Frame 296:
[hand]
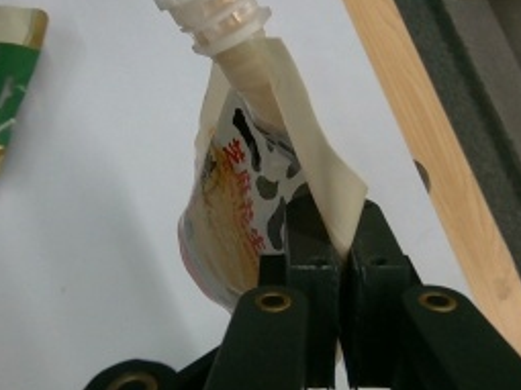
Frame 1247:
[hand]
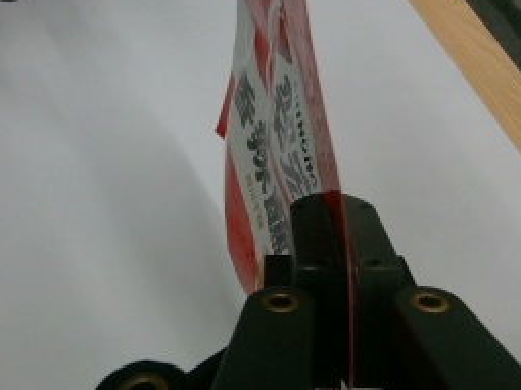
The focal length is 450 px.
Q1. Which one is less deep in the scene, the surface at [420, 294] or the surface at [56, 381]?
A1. the surface at [420, 294]

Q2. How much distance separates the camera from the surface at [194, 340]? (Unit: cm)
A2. ~32.2 centimeters

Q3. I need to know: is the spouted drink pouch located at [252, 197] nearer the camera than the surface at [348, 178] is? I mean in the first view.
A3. no

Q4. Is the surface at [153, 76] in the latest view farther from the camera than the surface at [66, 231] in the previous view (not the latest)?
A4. yes

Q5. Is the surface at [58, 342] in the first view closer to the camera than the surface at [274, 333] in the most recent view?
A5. no

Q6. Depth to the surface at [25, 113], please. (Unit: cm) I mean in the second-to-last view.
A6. ~33.0 centimeters

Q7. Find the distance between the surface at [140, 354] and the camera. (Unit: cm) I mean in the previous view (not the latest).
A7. ~31.5 centimeters

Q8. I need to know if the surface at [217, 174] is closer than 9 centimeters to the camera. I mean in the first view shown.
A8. no

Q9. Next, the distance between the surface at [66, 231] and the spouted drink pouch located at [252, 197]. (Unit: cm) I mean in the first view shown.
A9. ~23.5 centimeters

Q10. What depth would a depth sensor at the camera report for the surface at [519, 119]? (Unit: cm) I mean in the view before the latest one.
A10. ~139.5 centimeters

